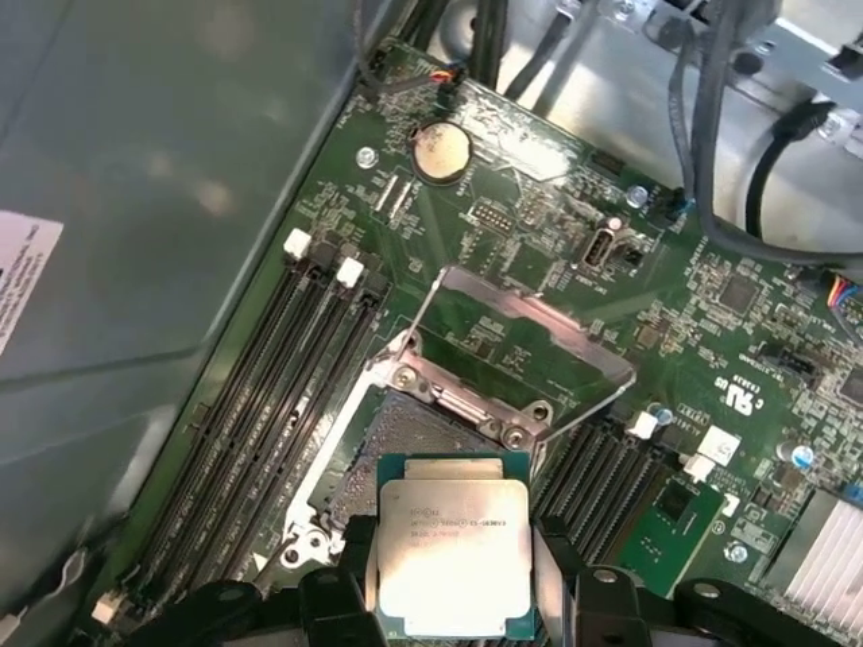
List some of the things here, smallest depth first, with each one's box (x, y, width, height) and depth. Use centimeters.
- black cable: [692, 0, 171, 270]; 14.4 cm
- metal CPU socket: [378, 458, 153, 180]; 15.1 cm
- black cable: [352, 0, 85, 94]; 17.4 cm
- silver heat sink: [767, 492, 96, 147]; 19.5 cm
- black memory slot: [140, 263, 165, 302]; 19.8 cm
- black memory slot: [189, 290, 162, 298]; 19.9 cm
- green motherboard: [94, 81, 769, 543]; 19.9 cm
- black memory slot: [220, 295, 159, 282]; 20.0 cm
- black memory slot: [159, 268, 169, 313]; 20.1 cm
- black cable: [468, 0, 40, 89]; 20.3 cm
- black cable: [744, 101, 92, 138]; 20.3 cm
- black cable: [396, 0, 30, 43]; 20.8 cm
- black cable: [504, 12, 68, 89]; 21.0 cm

